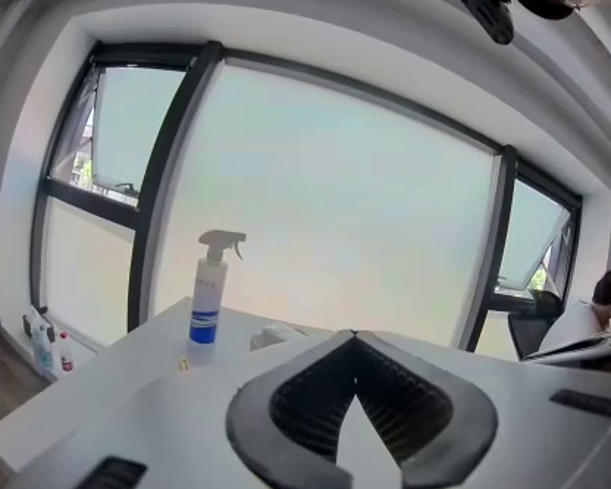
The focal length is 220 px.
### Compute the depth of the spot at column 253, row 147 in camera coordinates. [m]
0.939 metres

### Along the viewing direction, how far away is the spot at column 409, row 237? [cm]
95.4 centimetres

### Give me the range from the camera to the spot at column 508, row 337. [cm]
95.9 centimetres

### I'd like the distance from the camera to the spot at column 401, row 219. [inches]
37.3 inches

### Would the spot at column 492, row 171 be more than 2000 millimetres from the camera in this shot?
no

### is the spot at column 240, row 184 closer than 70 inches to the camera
yes

